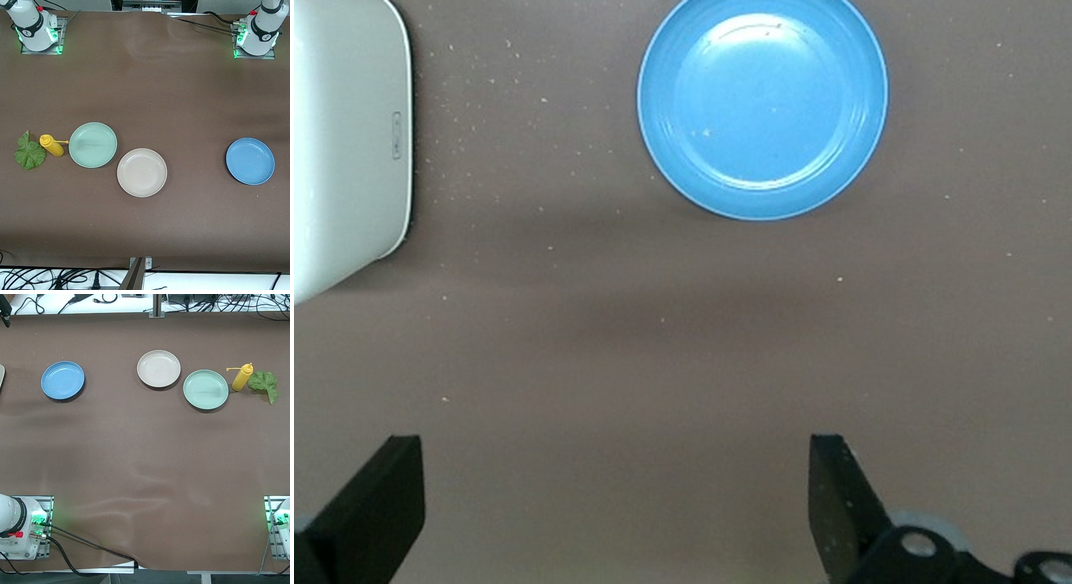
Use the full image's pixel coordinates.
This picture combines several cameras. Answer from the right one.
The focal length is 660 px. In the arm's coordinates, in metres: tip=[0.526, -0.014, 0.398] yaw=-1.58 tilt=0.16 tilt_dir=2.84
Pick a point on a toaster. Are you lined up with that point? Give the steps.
Toaster: pixel (316, 125)
Where the gripper would land: (669, 164)
Error right in the picture ≈ -0.216 m
Error up in the picture ≈ 0.053 m
Picture right, in the arm's axes = (cos(yaw), sin(yaw)) = (cos(-1.58), sin(-1.58)) = (-0.009, -1.000)
Picture up, in the arm's axes = (-sin(yaw), cos(yaw)) = (1.000, -0.009)
Move = error right × picture right + error up × picture up = -0.216 × (-0.009, -1.000) + 0.053 × (1.000, -0.009) = (0.055, 0.216) m
Target = tip + move = (0.526, -0.014) + (0.055, 0.216) = (0.581, 0.202) m
Distance to move = √(0.055² + 0.216²) = 0.223 m
Lined up (within 0.02 m)? 0.223 ≥ 0.02, so no
